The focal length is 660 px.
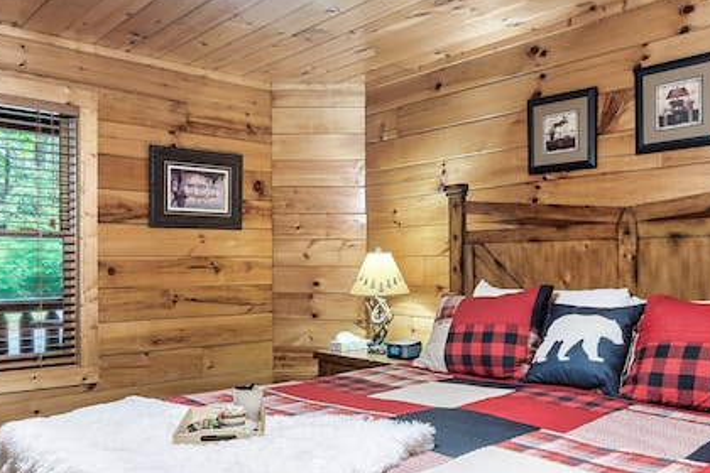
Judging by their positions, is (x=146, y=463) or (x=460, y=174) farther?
(x=460, y=174)

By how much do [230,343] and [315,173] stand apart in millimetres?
1155

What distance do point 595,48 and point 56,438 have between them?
262cm

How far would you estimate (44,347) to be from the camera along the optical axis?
10.8 feet

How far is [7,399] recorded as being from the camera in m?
3.17

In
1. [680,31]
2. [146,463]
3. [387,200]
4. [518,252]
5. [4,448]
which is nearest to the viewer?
[146,463]

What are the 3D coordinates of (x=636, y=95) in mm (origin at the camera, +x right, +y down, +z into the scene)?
(1204, -601, 2788)

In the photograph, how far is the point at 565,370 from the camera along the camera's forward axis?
2328 mm

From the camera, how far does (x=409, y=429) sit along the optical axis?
1598 mm

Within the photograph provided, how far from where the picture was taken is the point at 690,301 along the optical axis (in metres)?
2.45

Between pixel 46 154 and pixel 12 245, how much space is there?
483 millimetres

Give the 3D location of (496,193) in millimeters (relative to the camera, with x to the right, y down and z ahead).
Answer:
(727, -219, 3350)

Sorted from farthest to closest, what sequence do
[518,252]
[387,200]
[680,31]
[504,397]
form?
[387,200]
[518,252]
[680,31]
[504,397]

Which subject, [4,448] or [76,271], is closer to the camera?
[4,448]

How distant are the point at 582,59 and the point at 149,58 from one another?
2.26m

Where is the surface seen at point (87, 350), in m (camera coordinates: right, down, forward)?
(-1.37, 0.59, 3.38)

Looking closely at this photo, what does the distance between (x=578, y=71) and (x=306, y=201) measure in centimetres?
178

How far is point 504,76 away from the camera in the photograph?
3.33m

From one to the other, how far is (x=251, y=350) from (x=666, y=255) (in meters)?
2.42

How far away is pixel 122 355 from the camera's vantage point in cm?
350

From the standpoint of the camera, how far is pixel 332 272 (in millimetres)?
4030

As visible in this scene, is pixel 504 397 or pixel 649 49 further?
pixel 649 49

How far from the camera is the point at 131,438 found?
1.68m
